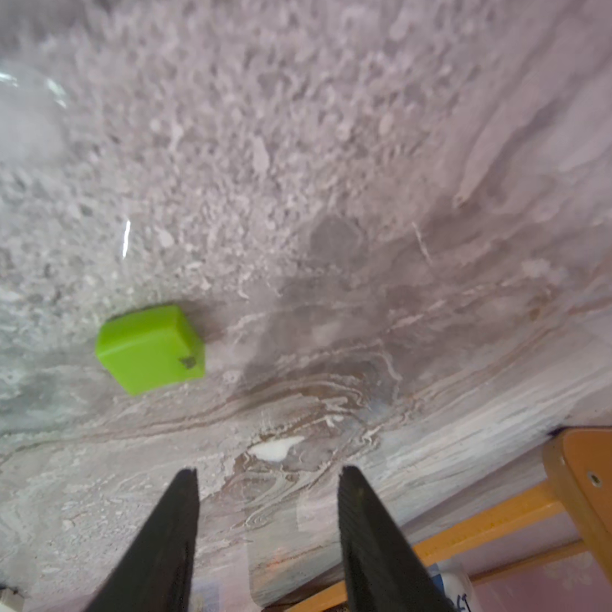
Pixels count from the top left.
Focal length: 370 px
Which gripper-frame move puts the fingers right at the small green cover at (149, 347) (centimeters)? -> 2.5 cm left, 4.0 cm up, 0.0 cm forward.
